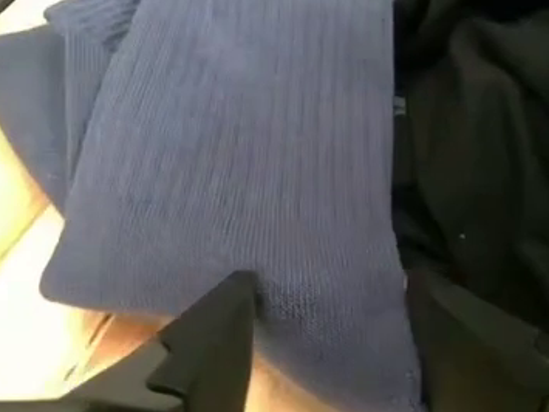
On which side should I place a label so it sits over the navy cloth near (192, 103), left or right?
left

Compared with the spot now at the image centre, does the navy cloth near (192, 103) slip out of the picture earlier or later when the camera turns right?
earlier

